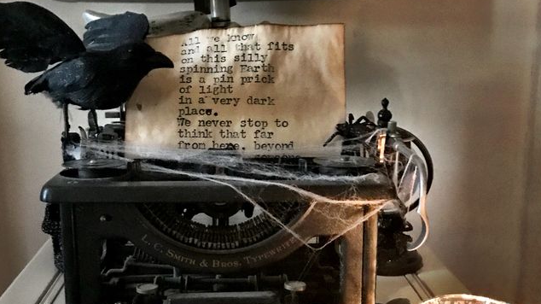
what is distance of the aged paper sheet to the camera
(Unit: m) 0.731
